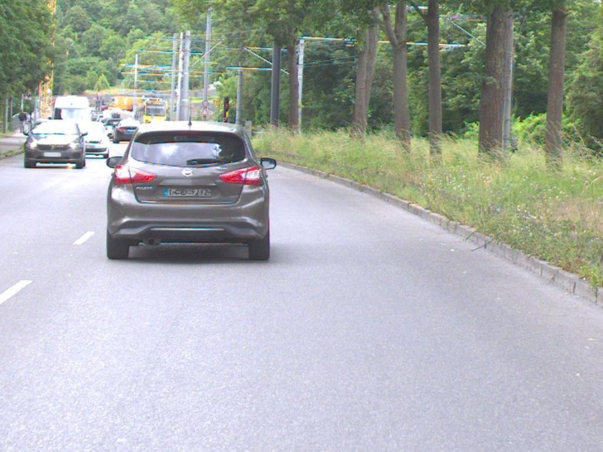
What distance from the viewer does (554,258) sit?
897 inches

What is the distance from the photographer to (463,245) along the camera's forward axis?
27154mm

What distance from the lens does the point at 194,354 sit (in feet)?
47.0

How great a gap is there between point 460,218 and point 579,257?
11138mm

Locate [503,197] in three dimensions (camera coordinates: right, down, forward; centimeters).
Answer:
(291, -41, 3143)

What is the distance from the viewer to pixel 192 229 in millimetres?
22658

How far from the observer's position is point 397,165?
1948 inches

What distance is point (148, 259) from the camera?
77.1ft

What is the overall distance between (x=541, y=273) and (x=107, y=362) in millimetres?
9289

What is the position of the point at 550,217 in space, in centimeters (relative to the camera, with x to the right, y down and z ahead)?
(301, -10, 2636)

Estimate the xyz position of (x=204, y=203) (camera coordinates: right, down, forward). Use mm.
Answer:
(-995, -230, 22692)

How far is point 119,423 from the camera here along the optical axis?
36.2 feet

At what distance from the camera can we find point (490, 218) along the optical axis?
98.3 ft

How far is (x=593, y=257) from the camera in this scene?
20960 mm
